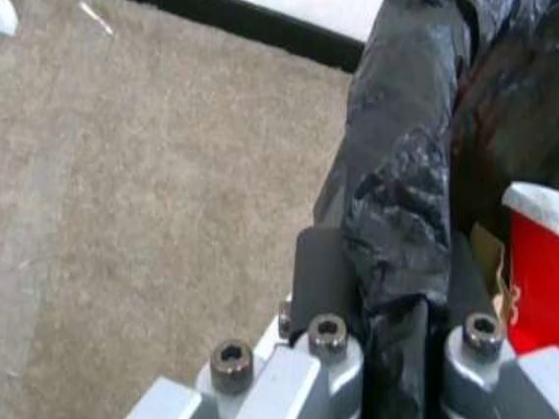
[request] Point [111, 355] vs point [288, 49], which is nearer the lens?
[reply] Point [111, 355]
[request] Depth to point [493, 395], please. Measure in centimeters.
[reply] 8.7 cm
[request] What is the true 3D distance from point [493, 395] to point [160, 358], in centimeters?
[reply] 49.1 cm
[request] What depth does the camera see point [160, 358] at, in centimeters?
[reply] 53.8 cm
